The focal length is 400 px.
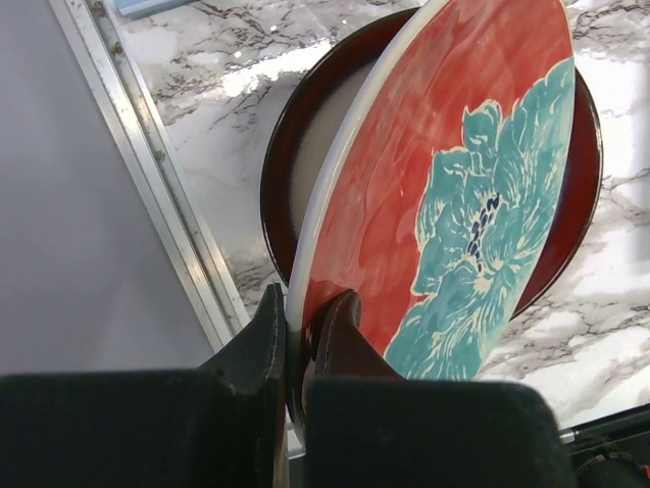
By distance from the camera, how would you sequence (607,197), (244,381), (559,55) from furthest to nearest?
(607,197) > (559,55) > (244,381)

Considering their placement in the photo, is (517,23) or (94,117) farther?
(94,117)

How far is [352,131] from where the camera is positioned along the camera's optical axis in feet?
0.338

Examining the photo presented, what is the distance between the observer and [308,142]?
22.7 centimetres

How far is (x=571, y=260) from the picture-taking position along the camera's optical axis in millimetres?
280

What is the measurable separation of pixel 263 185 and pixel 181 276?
94 millimetres

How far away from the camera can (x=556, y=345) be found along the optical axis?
1.005 feet

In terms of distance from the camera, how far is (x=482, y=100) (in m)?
0.163

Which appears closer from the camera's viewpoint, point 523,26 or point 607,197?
point 523,26

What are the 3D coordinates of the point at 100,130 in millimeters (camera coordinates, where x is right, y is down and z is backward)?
(-127, -64, -225)

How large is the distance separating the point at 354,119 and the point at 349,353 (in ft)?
0.192

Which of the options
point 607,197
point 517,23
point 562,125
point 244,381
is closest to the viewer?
point 244,381

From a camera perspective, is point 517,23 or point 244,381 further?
point 517,23

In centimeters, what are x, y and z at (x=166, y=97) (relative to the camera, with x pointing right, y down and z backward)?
(-8.6, -7.9, -21.7)

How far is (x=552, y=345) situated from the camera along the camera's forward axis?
0.306 metres

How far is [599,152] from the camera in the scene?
233mm

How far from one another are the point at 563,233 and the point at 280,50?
206mm

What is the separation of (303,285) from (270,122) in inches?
5.81

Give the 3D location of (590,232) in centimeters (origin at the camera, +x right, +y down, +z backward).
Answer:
(18.4, -0.8, -27.3)

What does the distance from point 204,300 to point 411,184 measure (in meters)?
0.180

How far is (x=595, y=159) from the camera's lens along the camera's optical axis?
0.772ft

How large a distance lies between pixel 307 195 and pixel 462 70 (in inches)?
4.67

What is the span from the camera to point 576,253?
27.9cm
